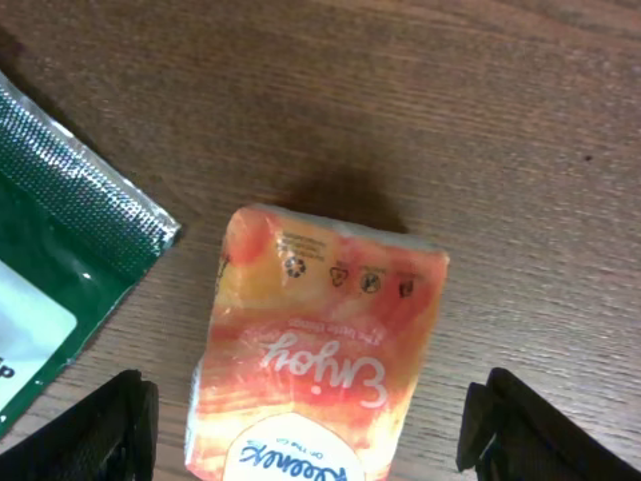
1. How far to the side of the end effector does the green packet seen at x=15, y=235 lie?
Should be 8.0cm left.
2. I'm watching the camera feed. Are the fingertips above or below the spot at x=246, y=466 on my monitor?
The fingertips appear above the spot at x=246, y=466 in the image.
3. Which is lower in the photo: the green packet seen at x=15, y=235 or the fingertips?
In the photo, the fingertips appear lower than the green packet seen at x=15, y=235.
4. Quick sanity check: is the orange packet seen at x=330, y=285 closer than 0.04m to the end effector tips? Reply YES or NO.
YES
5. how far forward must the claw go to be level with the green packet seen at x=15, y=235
It's 4.4cm.
